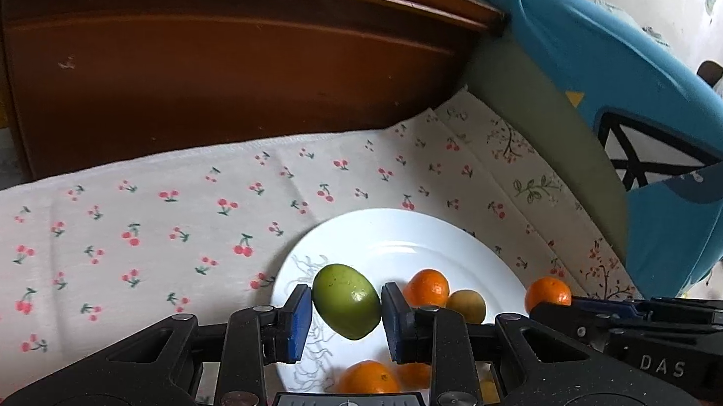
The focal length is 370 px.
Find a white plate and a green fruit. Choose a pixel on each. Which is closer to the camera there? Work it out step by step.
White plate: pixel (398, 227), depth ≈ 28.6 cm
Green fruit: pixel (346, 300), depth ≈ 14.1 cm
Compare the depths: 14.1 < 28.6
Closer: green fruit
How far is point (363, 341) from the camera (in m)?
0.217
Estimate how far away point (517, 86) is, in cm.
33.1
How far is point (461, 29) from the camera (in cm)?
33.5
